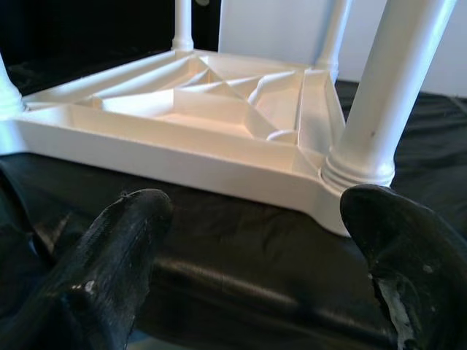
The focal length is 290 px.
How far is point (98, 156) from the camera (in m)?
0.280
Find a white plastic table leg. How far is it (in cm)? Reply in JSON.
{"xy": [412, 25], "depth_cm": 16.4}
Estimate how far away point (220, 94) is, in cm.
44.8
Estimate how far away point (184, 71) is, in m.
0.600
